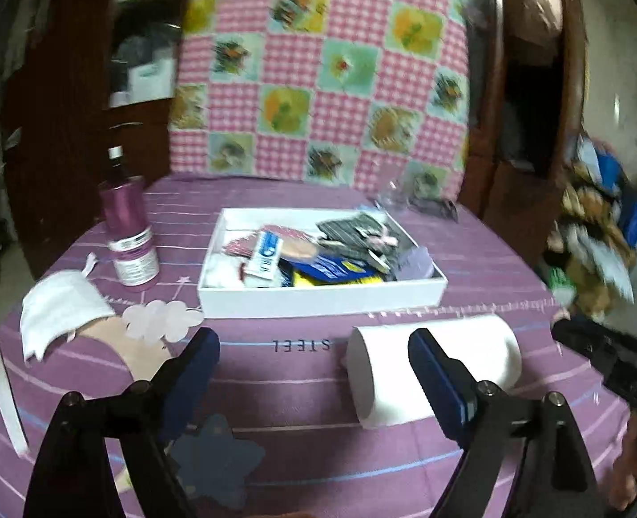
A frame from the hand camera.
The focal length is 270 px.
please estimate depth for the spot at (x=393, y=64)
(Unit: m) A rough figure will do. approx. 0.46 m
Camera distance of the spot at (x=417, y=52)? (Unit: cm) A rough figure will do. approx. 43 cm
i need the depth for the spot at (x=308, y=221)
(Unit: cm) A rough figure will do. approx. 44 cm
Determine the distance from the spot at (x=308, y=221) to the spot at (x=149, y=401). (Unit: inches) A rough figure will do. approx. 15 in
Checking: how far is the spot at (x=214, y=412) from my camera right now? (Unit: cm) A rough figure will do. approx. 17 cm
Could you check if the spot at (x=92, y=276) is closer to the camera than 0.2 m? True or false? false
